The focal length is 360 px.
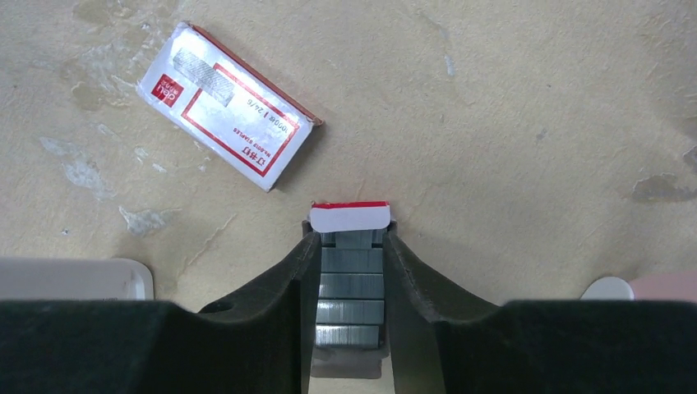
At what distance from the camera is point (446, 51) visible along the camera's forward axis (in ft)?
0.516

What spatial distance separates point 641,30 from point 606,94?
0.030 m

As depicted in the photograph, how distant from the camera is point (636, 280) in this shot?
0.531 ft

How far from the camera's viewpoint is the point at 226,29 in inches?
6.17

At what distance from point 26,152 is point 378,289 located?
0.585 feet

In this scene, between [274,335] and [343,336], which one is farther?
[343,336]

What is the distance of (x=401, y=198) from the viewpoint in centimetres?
16.9

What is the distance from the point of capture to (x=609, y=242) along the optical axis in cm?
17.1

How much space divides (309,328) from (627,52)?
178mm

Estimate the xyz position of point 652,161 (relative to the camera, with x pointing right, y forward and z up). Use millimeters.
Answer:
(139, 165, 19)

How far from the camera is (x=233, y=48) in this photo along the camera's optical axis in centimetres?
15.8

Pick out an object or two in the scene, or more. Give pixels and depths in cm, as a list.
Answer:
- red-and-white box (226, 103): 14.7 cm
- staples (351, 287): 16.6 cm

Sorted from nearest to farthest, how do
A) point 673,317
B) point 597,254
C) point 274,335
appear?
point 673,317
point 274,335
point 597,254

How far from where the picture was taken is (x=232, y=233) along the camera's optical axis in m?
0.173

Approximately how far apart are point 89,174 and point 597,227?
245mm

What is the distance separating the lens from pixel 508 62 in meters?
0.158

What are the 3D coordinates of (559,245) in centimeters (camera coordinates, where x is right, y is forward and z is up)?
(9.9, 17.2, -2.0)

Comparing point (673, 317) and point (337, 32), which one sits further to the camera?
point (337, 32)
